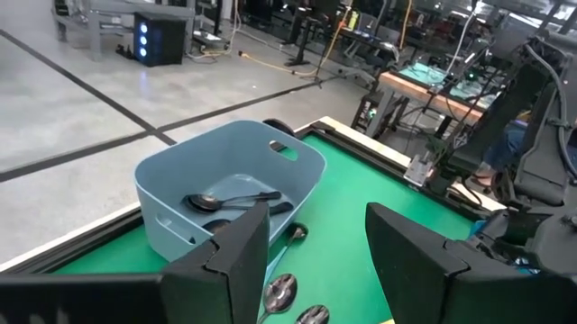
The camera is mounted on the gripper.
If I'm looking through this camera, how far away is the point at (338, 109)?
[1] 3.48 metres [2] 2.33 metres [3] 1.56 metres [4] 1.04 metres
1
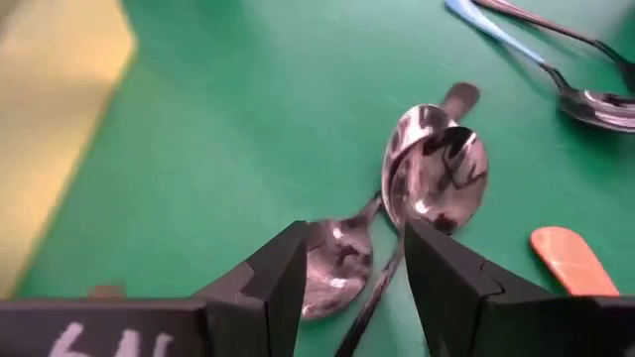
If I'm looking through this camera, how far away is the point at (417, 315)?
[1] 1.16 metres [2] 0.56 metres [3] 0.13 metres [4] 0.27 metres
3
